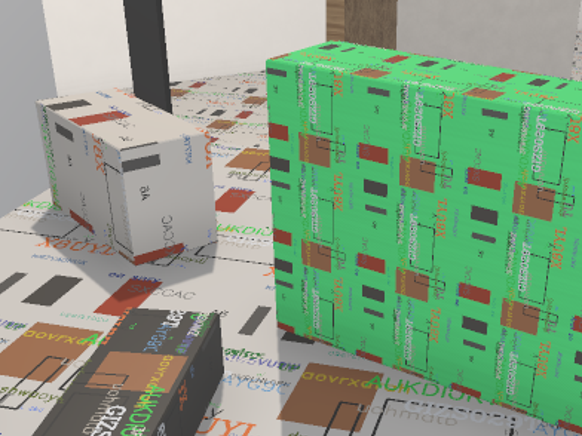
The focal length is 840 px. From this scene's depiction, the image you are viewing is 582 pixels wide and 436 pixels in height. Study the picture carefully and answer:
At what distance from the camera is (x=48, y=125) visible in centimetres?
61.9

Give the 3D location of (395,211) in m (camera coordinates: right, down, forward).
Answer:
(0.050, -0.003, 0.404)

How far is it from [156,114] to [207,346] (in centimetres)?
23.4

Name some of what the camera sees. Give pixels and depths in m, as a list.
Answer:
- box (501, 230): 0.372 m

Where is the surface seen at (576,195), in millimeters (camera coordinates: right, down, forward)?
(120, -10, 344)

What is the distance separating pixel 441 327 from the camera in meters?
0.410

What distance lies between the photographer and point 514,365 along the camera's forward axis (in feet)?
1.282

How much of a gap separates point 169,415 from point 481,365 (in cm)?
15.2

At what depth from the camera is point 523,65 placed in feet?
8.722

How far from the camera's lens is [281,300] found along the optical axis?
1.548 feet

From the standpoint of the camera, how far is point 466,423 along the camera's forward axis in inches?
15.48

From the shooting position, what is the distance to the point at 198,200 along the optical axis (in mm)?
572

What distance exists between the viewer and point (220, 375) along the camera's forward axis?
1.422 ft
